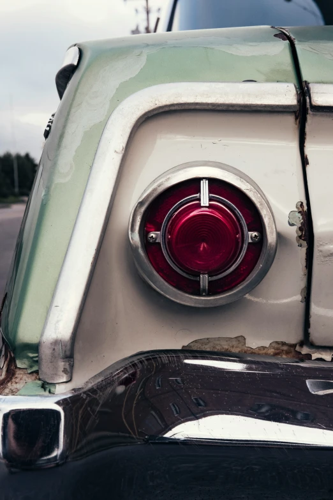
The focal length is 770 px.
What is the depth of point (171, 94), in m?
0.89
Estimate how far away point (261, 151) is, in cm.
89.8
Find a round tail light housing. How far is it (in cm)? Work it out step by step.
Pixel: (203, 234)
Endpoints: (131, 217), (274, 251)
Size in pixels = sqrt((274 - 131)^2 + (251 - 217)^2) = 147 px
True size: about 16.5 cm
Depth = focal length * true size / size in pixels = 770 * 16.5 / 147 = 86.4 cm
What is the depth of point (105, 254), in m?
0.89
